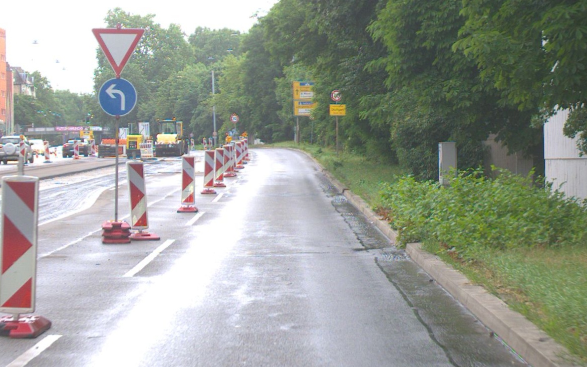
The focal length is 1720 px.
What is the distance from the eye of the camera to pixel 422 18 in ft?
133

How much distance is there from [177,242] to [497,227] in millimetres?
6572

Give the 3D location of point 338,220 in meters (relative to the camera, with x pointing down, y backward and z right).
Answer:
(0.70, -32.51, 0.85)

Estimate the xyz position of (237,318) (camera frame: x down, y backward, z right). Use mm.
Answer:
(1166, -14954, -488)

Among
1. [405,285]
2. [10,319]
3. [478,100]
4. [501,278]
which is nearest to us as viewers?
[10,319]

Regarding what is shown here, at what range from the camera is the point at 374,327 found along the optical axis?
564 inches

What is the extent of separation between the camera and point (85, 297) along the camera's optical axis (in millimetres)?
16807

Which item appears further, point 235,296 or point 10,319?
point 235,296

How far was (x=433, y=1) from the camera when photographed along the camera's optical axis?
40060 millimetres

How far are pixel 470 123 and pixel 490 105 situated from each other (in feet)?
20.9

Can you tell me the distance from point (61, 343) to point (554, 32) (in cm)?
1406

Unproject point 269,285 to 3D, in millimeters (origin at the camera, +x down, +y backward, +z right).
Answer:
(1088, -18541, -259)

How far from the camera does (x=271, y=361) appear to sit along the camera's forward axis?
1209cm

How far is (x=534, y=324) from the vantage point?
13.3 meters

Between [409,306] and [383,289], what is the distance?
187 cm

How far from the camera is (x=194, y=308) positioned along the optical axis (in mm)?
15538

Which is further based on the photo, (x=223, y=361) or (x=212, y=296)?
(x=212, y=296)

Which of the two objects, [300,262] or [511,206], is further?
[511,206]

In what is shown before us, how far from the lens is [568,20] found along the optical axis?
947 inches

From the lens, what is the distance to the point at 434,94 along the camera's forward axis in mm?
42330

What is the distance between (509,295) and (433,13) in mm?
24939

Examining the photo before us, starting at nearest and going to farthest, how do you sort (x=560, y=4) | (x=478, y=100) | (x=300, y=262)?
(x=300, y=262), (x=560, y=4), (x=478, y=100)

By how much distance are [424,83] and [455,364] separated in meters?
29.6
